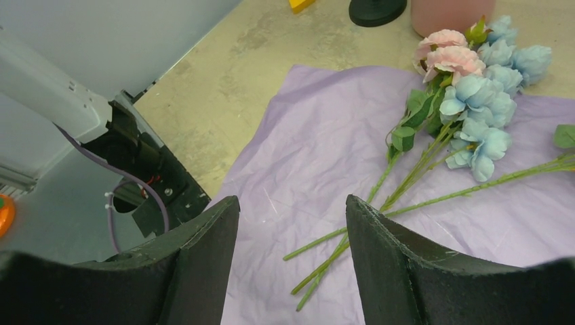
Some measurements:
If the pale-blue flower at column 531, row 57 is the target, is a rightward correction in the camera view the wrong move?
no

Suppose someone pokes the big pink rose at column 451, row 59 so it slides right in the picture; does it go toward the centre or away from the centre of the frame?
away from the centre

